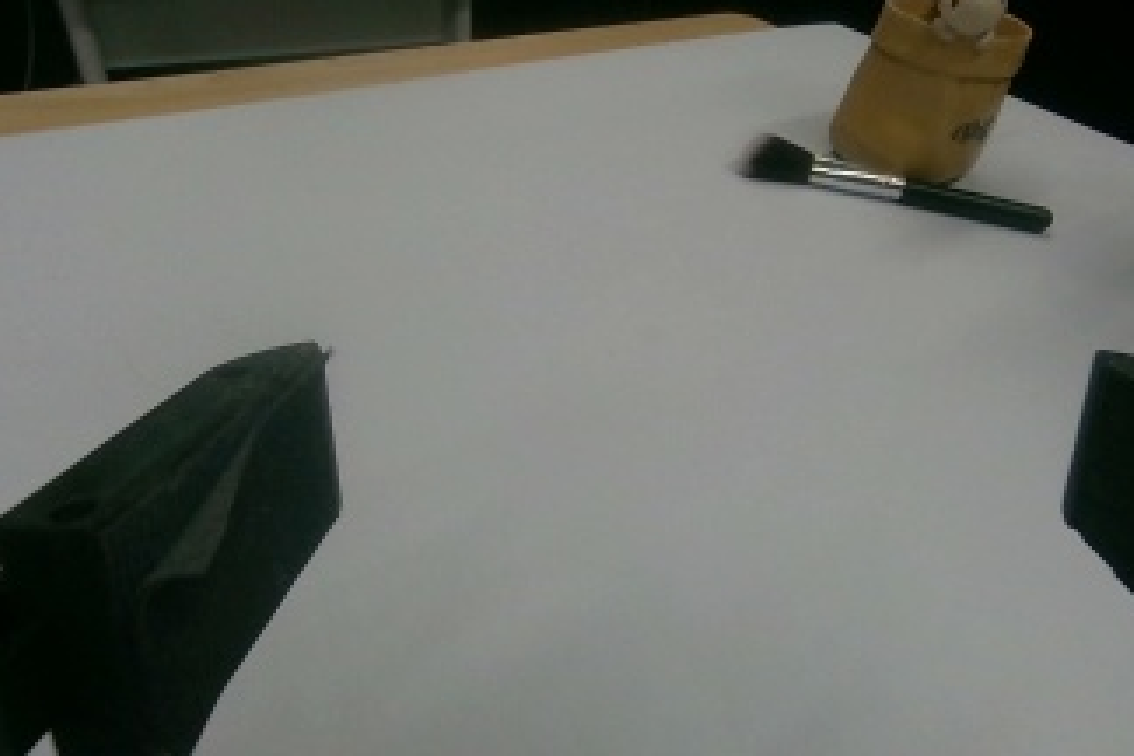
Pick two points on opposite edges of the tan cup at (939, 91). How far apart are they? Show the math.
Physical size: about 7.1 cm
Edge pixels: (864, 57), (995, 116)
Size in pixels = sqrt((995 - 864)^2 + (116 - 57)^2) = 144 px
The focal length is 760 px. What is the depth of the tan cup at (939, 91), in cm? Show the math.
Depth = focal length * physical size / size in pixels = 760 * 7.1 / 144 = 37.5 cm
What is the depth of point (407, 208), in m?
0.314
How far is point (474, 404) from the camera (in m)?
0.231
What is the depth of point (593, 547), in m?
0.196
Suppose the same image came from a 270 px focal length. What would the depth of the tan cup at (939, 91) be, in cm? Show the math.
Depth = focal length * physical size / size in pixels = 270 * 7.1 / 144 = 13.3 cm
